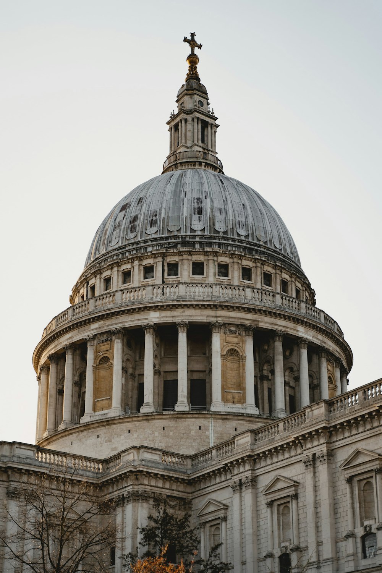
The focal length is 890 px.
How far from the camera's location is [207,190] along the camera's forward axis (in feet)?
225

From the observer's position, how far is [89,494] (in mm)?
45969

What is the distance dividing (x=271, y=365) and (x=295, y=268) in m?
10.7

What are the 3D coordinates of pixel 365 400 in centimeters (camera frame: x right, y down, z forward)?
(767, 502, 3900)

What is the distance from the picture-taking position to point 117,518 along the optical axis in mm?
46219

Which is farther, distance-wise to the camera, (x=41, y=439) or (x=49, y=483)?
(x=41, y=439)

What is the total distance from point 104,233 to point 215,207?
9.52 metres

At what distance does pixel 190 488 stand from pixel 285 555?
8.68 metres

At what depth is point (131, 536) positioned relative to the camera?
44.6 metres

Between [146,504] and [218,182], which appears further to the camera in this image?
[218,182]

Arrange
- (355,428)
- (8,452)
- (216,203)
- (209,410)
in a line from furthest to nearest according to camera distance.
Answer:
(216,203) > (209,410) > (8,452) > (355,428)

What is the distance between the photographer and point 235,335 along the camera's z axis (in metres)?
59.9

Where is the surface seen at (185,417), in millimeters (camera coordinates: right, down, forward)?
(-371, 8232, 55594)

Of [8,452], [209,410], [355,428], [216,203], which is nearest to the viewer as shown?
[355,428]

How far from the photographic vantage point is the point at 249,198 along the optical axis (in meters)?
70.2

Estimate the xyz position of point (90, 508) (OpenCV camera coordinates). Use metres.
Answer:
(-4.67, 10.35, 41.28)

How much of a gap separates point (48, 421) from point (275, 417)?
652 inches

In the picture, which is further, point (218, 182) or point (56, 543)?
point (218, 182)

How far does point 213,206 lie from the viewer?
222ft

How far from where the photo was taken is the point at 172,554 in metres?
46.0

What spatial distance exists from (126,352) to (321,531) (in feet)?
82.1

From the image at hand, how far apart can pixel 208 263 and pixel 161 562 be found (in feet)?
96.9

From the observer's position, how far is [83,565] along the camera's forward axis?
45781 millimetres
